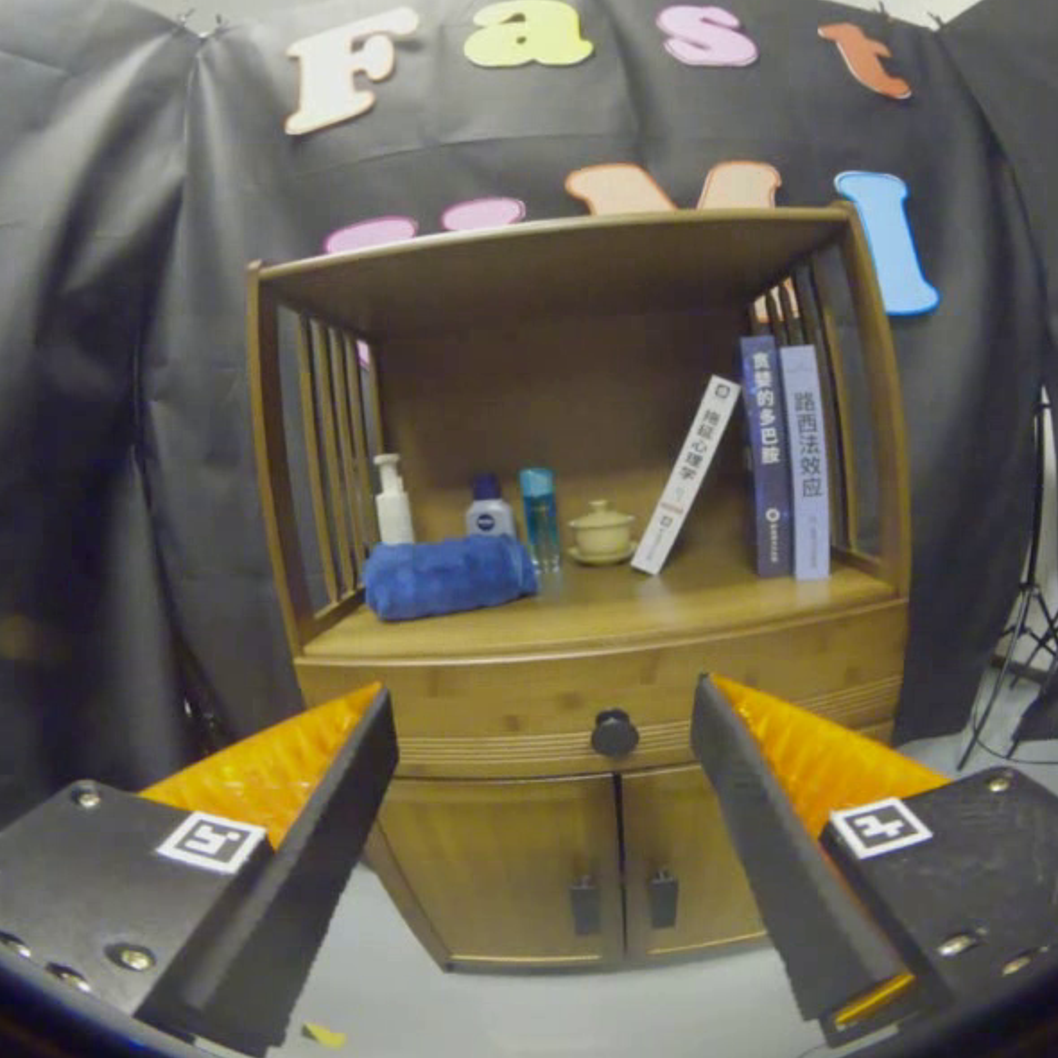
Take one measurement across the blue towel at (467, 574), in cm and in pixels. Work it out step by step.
Real size ≈ 17.3 cm
Edge pixels: (364, 585), (533, 568)
Size in the image = √((533 - 364)² + (585 - 568)²) = 170 px
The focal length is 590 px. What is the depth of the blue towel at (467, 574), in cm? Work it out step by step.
Depth = focal length · real size / size in the image = 590 · 17.3 / 170 = 60.0 cm
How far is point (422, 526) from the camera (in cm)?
80.2
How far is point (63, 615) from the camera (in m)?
0.556
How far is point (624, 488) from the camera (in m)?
0.794
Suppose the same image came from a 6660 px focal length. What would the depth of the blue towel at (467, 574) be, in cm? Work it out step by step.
Depth = focal length · real size / size in the image = 6660 · 17.3 / 170 = 677.8 cm
